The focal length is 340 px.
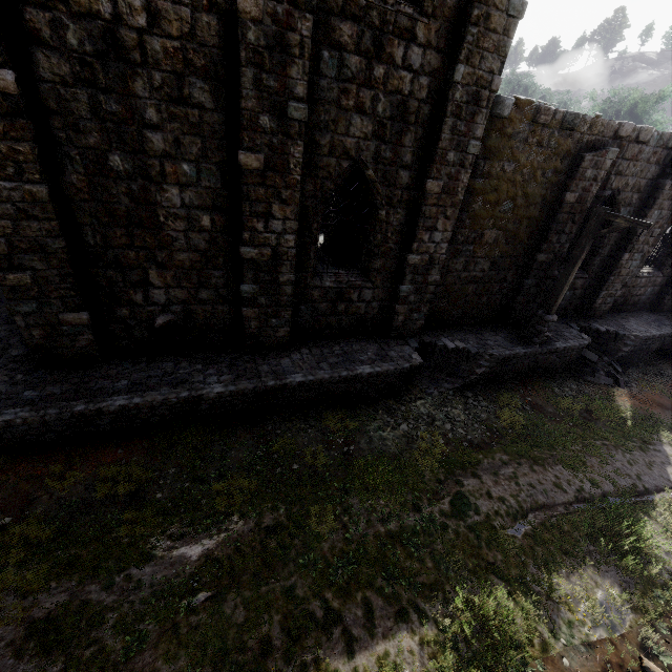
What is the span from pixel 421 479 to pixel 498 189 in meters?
8.45

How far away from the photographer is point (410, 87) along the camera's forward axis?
7598 mm

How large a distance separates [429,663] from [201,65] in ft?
35.0

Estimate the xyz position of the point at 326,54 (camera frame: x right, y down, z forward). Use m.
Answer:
(-0.20, -5.62, 6.70)

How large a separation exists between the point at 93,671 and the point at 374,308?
9.35 m

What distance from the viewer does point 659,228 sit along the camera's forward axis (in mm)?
13164

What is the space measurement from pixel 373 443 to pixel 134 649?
5.75 m

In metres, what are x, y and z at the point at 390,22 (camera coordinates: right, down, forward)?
(1.10, -6.35, 6.81)

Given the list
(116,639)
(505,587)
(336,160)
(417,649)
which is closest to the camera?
(116,639)

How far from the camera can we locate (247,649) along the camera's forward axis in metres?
4.95

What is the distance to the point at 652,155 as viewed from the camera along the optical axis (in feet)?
37.4

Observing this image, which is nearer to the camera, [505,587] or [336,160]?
[505,587]

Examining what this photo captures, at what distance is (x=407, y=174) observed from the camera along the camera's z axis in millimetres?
8680

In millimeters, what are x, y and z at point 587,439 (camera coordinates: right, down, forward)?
(7671, 3155, 10250)

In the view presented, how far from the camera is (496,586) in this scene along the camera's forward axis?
6.06m

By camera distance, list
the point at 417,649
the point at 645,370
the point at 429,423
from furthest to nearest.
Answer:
the point at 645,370, the point at 429,423, the point at 417,649

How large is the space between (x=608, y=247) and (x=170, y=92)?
15.5m

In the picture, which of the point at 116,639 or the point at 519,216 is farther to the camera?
the point at 519,216

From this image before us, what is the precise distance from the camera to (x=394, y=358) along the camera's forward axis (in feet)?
33.9

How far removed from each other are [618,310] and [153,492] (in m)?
20.1

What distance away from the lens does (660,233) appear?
45.7 ft

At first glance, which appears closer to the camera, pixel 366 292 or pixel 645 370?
pixel 366 292

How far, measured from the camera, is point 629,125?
33.6 feet
